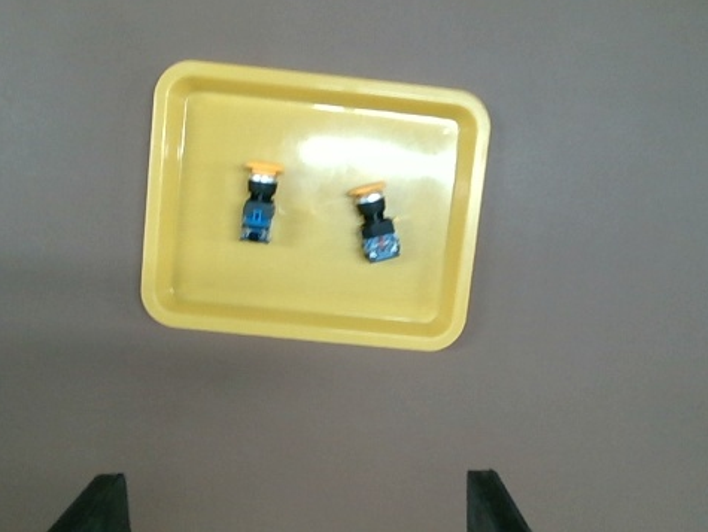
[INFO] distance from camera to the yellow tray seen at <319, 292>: 24.1 inches
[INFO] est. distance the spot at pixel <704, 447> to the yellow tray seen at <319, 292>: 18.3 inches
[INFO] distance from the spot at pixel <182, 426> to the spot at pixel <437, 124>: 16.6 inches
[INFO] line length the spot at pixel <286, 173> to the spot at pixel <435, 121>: 6.4 inches
